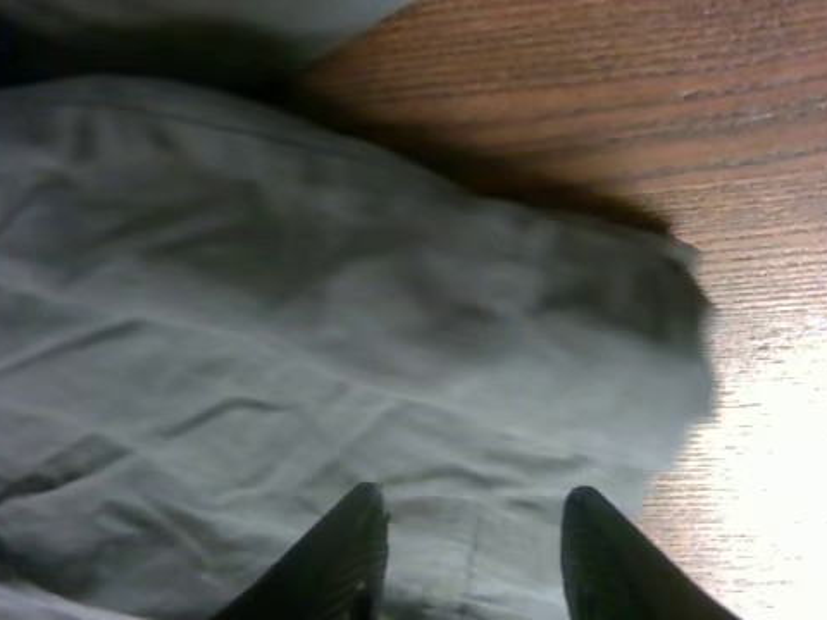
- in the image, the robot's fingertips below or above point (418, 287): below
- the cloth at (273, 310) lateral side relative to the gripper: left
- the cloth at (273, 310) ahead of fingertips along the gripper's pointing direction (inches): 3
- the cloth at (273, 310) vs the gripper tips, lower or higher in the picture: higher
